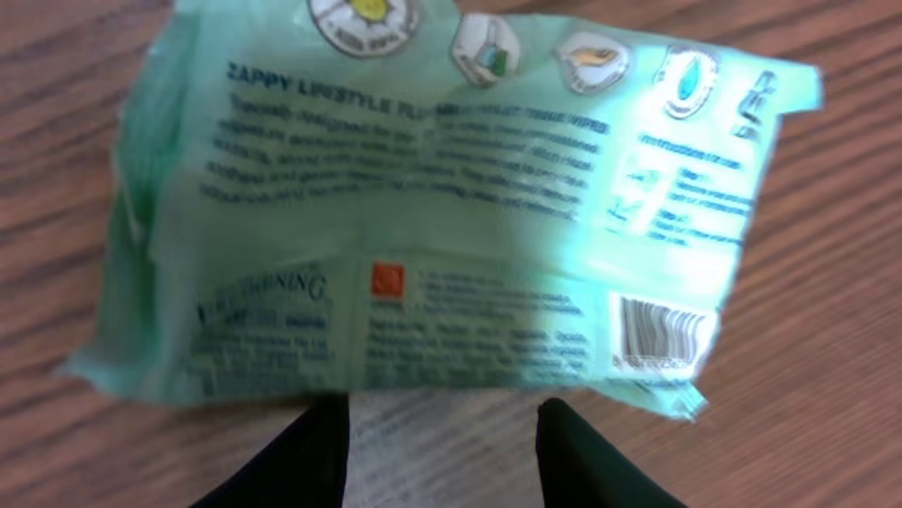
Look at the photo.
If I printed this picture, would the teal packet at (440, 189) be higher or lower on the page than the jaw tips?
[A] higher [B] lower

[A] higher

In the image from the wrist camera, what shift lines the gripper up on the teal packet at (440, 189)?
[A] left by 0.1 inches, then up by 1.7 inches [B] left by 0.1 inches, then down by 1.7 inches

[A] left by 0.1 inches, then up by 1.7 inches

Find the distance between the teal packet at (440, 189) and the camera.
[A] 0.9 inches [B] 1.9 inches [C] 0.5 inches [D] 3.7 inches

[D] 3.7 inches

